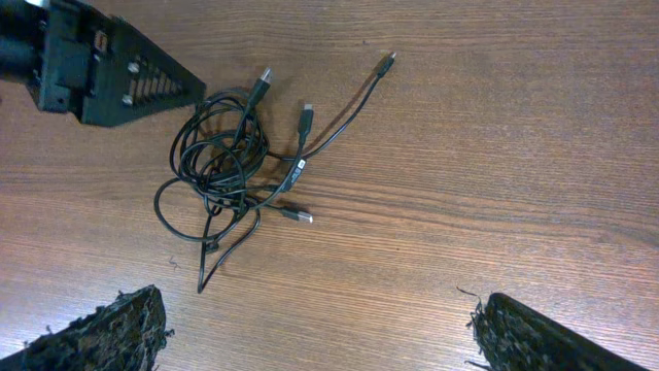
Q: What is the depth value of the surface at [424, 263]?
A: 29.6 cm or so.
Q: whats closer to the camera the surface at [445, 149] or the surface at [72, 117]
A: Should be the surface at [445, 149].
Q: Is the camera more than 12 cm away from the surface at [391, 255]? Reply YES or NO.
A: YES
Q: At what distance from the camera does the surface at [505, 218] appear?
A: Looks like 28.9 cm.
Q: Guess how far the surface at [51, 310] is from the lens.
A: The depth is 36.0 cm.
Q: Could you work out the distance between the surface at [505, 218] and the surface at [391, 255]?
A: Roughly 10.3 cm.
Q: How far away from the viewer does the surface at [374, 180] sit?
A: Looks like 31.6 cm.
